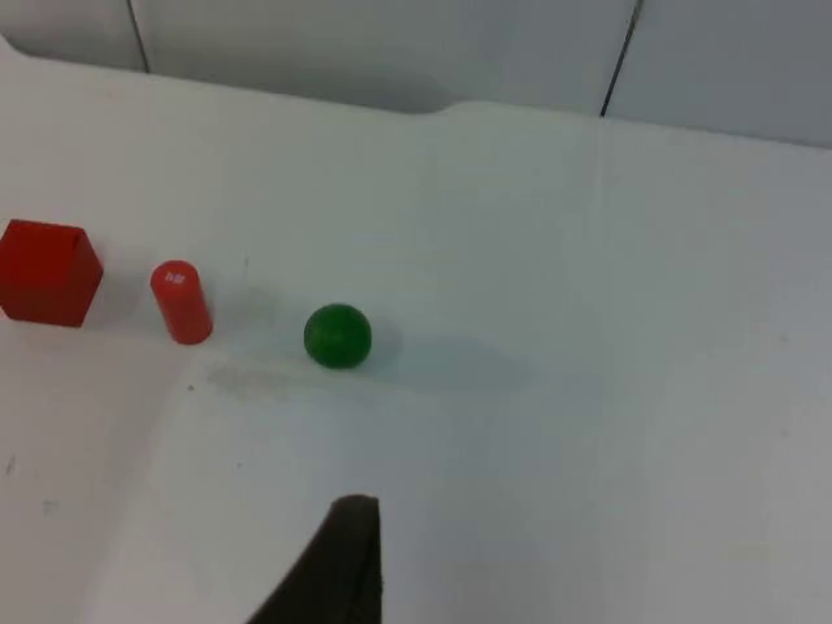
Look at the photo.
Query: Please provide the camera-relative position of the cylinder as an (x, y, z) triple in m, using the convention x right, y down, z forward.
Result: [-0.146, -0.033, 0.483]
